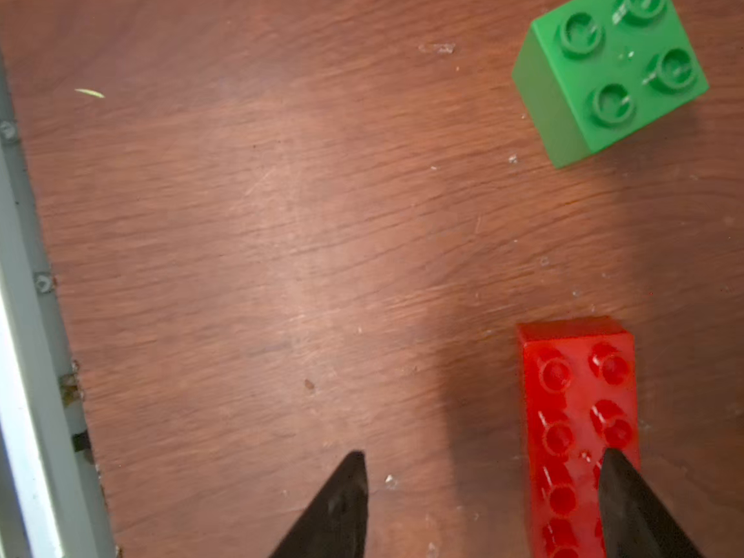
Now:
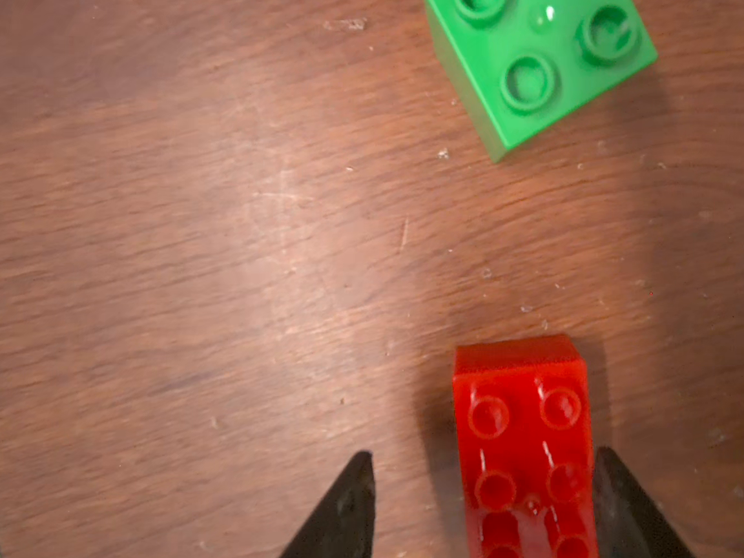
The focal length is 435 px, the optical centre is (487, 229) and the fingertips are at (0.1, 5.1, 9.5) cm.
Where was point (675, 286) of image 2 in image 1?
[701, 279]
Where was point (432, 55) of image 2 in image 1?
[507, 77]
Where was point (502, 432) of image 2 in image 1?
[566, 388]
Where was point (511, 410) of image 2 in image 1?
[573, 371]
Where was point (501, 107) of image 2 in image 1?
[589, 122]
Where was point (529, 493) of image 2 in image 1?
[584, 444]
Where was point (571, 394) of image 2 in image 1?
[623, 361]
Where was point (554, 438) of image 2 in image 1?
[608, 397]
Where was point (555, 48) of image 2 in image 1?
[632, 78]
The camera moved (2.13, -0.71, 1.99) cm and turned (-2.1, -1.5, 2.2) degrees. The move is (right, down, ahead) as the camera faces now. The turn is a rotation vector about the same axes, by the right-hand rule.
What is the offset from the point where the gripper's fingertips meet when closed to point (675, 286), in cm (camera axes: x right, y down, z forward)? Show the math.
Same point in image 1: (701, 279)
Lens distortion: small
Without the rotation = (701, 279) rotated by (2.1, 1.5, -2.2) degrees = (716, 255)
Parallax in x = 716 - 675 = 41 px
Pixels from centre = 716 - 487 = 229 px
Depth = (focal length * move right - pixels from centre * move ahead) / parallax = (435 * 2.13 - 229 * 1.99) / 41 = (926.55 - 455.71) / 41 = 470.84 / 41 = 11.5 cm
Right of the camera = (x - centre x) * depth / focal length = (675 - 487) * 11.5 / 435 = 5.0 cm
Down from the camera = (y - centre y) * depth / focal length = (286 - 229) * 11.5 / 435 = 1.5 cm
Offset = (right, down, depth) - fingertips = (5.0, 1.5, 11.5) - (0.1, 5.1, 9.5) = (4.9, -3.6, 2.0) cm
Between the fingers? no
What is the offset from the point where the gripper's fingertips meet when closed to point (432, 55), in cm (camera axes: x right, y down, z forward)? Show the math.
Same point in image 1: (507, 77)
Lens distortion: small
Without the rotation = (507, 77) rotated by (2.1, 1.5, -2.2) degrees = (513, 58)
Parallax in x = 513 - 432 = 81 px
Pixels from centre = 513 - 487 = 26 px
Depth = (focal length * move right - pixels from centre * move ahead) / parallax = (435 * 2.13 - 26 * 1.99) / 81 = (926.55 - 51.74) / 81 = 874.81 / 81 = 10.8 cm
Right of the camera: about -1.4 cm
Down from the camera: about -4.0 cm
Offset = (right, down, depth) - fingertips = (-1.4, -4.0, 10.8) - (0.1, 5.1, 9.5) = (-1.5, -9.1, 1.3) cm
Between the fingers? no
